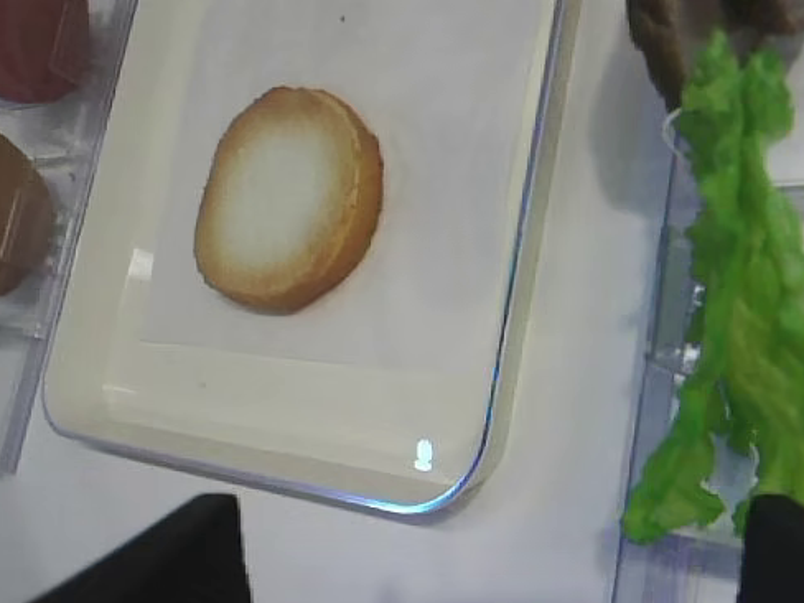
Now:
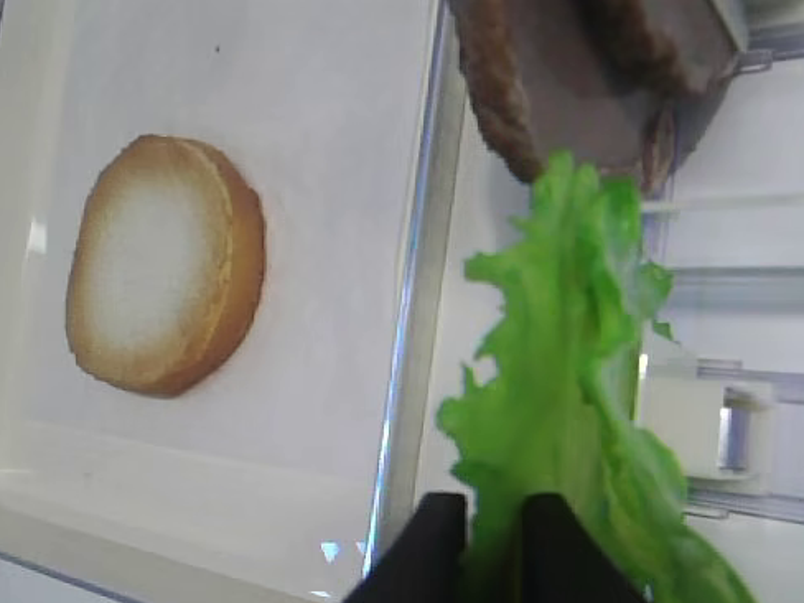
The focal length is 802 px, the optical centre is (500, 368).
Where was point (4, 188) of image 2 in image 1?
[132, 138]
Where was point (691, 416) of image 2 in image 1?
hidden
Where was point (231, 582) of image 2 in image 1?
[341, 468]
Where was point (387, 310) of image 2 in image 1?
[496, 231]
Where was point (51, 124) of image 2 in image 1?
[178, 84]
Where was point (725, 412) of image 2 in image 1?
out of view
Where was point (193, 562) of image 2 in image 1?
[303, 455]
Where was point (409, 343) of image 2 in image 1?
[517, 255]
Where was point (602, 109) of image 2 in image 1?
[720, 30]
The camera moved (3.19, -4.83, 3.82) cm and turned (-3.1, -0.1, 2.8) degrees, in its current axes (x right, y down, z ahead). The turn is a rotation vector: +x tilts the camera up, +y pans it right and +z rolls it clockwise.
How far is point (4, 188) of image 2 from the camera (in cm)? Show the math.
Same point in image 1: (132, 138)
Lens distortion: small
With the camera's turn undone = (132, 138) rotated by (3.1, 0.1, -2.8) degrees = (116, 109)
Disparity in x = 116 - 4 = 112 px
Pixels from centre = 116 - 500 = -384 px
Depth = (focal length * move right - pixels from centre * move ahead) / disparity = (802 * 3.19 - (-384) * 3.82) / 112 = (2558.38 - (-1466.88)) / 112 = 4025.26 / 112 = 35.9 cm
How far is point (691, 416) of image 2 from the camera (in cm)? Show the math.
Same point in image 1: hidden, so can't triangulate
Estimated depth: about 17.7 cm
